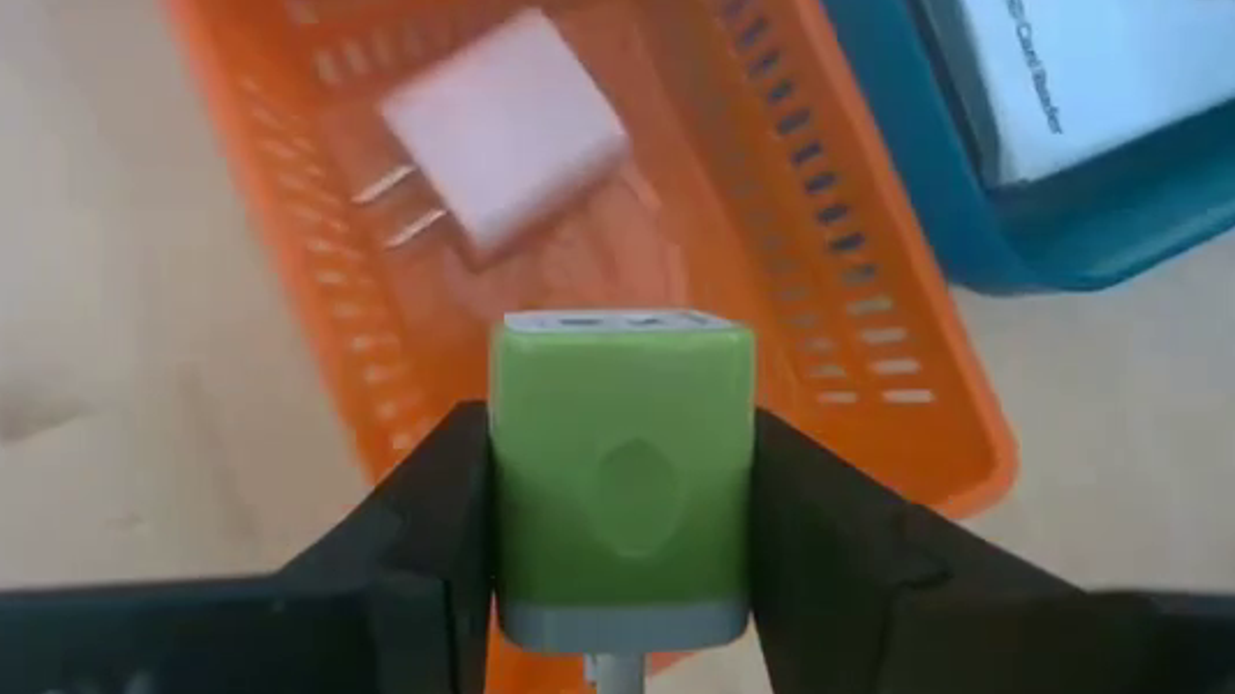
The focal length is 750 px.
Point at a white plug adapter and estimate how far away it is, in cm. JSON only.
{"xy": [505, 126], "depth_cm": 16.7}
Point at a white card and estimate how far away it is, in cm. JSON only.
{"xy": [1120, 17], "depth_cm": 19.9}
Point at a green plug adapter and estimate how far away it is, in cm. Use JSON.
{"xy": [625, 480], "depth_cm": 9.0}
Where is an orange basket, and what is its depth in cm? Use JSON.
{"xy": [866, 308], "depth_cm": 17.3}
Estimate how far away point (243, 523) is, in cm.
18.4
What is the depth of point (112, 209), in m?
0.185
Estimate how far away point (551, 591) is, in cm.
9.1
